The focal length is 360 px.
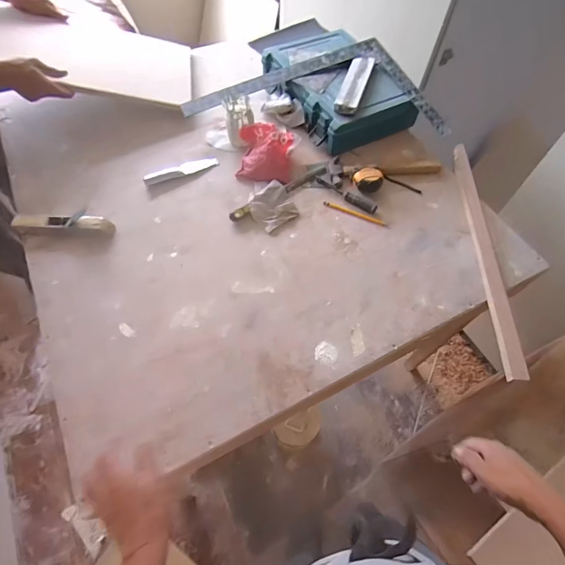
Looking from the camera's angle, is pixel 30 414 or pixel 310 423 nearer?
pixel 310 423

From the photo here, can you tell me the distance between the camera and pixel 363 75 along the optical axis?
980mm

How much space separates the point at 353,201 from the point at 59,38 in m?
1.029

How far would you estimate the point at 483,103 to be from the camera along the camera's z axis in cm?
118.0

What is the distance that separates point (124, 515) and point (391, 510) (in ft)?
3.542

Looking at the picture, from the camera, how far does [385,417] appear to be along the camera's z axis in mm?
1372

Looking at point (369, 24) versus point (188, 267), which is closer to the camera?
point (188, 267)

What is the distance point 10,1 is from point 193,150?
2.259 feet

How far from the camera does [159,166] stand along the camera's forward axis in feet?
3.093

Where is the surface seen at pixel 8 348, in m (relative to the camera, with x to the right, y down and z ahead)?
(-1.136, 0.273, 1.507)

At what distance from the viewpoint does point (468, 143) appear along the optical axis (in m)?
1.307

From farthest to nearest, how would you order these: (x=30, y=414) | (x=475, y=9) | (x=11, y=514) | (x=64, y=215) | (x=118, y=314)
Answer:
(x=30, y=414), (x=11, y=514), (x=475, y=9), (x=64, y=215), (x=118, y=314)

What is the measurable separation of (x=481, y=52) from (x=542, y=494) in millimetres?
1193

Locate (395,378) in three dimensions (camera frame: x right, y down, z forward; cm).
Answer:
(45.2, 38.5, 145.6)

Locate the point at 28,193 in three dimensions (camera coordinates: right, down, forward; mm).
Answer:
(-616, -215, 880)

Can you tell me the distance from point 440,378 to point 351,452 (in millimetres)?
474

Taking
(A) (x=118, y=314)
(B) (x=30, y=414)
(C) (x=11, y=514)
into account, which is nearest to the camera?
(A) (x=118, y=314)

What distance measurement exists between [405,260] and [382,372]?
0.768m

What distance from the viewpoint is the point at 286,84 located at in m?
1.021

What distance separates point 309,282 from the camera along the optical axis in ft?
2.599

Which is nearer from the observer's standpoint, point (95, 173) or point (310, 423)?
point (95, 173)

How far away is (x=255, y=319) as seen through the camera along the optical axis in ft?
2.414

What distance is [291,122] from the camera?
1.064 meters
